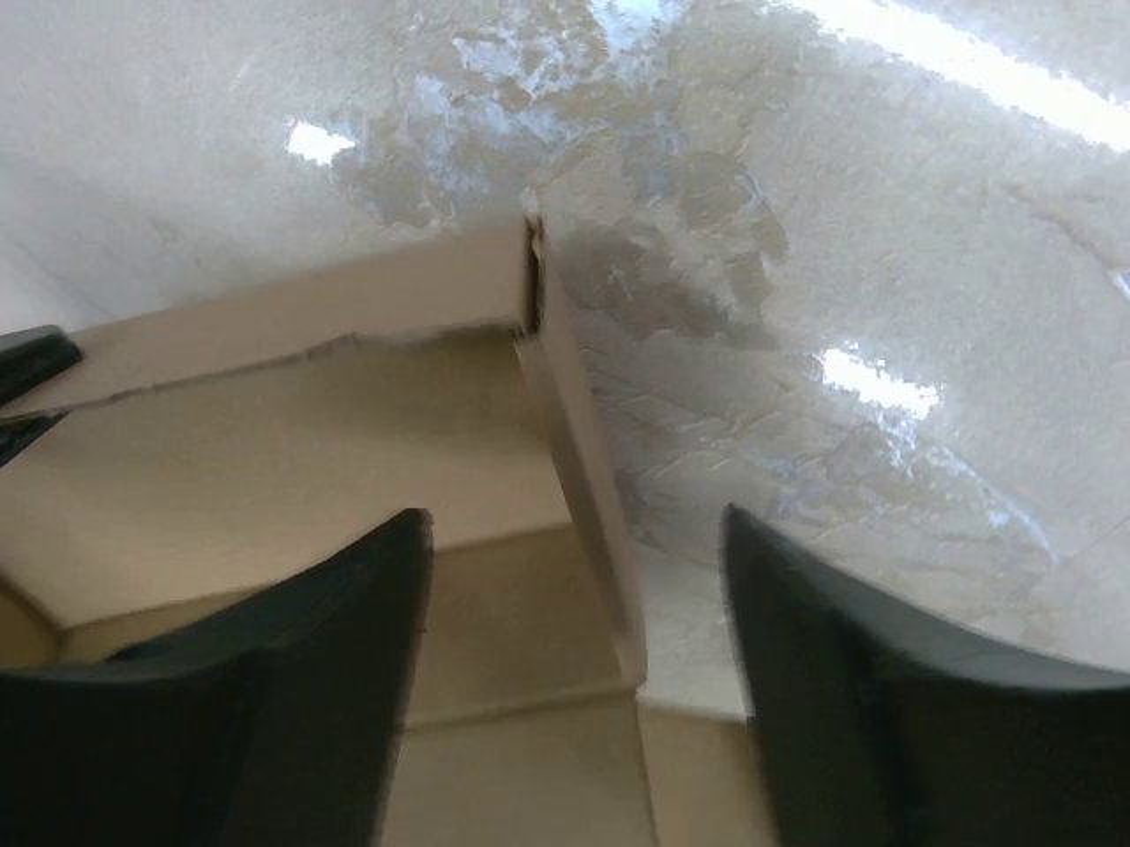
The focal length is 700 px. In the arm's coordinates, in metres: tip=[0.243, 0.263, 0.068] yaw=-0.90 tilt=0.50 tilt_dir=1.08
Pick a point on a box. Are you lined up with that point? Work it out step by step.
Box: at (237, 433)
Where the gripper would land: (617, 417)
Gap right in the image ≈ -0.088 m
Gap up in the image ≈ 0.008 m (as if seen from straight overhead; perspective puts the point's pixel below the landing spot)
Image right, in the arm's axes = (cos(yaw), sin(yaw)) = (cos(-0.90), sin(-0.90)) = (0.622, -0.783)
Image up, in the arm's axes = (-sin(yaw), cos(yaw)) = (0.783, 0.622)
Move = gap right × image right + gap up × image up = -0.088 × (0.622, -0.783) + 0.008 × (0.783, 0.622) = (-0.048, 0.074) m
New position = tip + move = (0.243, 0.263) + (-0.048, 0.074) = (0.195, 0.337) m
Length of the move = √((-0.048)² + 0.074²) = 0.088 m
Lined up (within 0.02 m)? 0.088 ≥ 0.02, so no
